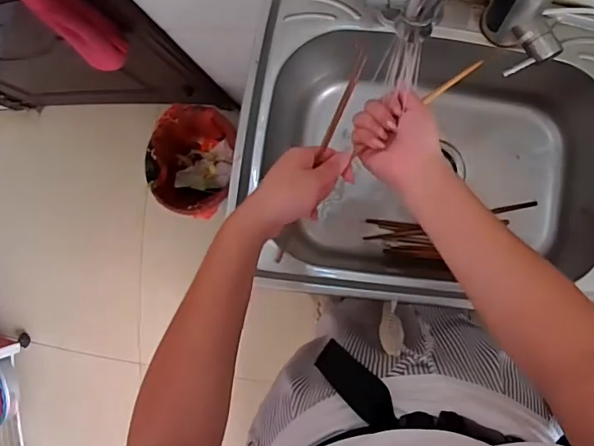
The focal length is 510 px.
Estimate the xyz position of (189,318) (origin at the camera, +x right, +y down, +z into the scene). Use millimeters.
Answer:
(-86, 72, 384)

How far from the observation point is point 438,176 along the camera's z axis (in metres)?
0.431

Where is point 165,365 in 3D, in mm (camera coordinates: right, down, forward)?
(-106, 105, 370)

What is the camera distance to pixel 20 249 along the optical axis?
158.8 centimetres

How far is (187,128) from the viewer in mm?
1271

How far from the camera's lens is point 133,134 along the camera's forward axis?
148.6cm

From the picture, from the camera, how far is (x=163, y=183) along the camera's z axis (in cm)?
124.6

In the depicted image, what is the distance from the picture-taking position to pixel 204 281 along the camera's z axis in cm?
40.2

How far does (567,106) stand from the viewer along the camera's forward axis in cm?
65.6

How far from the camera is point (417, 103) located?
494 millimetres

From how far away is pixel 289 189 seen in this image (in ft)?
1.428
